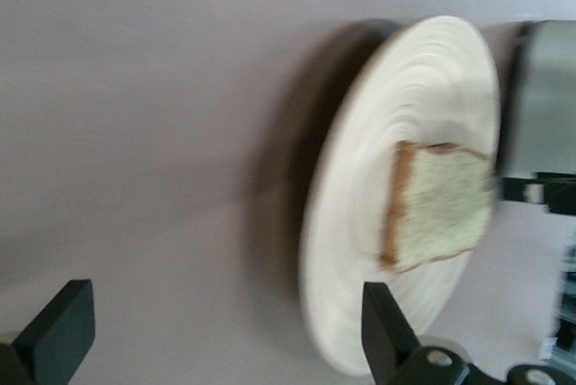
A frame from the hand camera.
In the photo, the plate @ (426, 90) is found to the right of the gripper.
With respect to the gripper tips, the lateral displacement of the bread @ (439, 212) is 18 centimeters to the right.
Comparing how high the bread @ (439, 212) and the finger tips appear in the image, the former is higher.
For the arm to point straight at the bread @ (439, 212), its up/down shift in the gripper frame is 3 centimeters down.
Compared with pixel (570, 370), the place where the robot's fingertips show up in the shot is higher.
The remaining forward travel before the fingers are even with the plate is 23 centimeters.
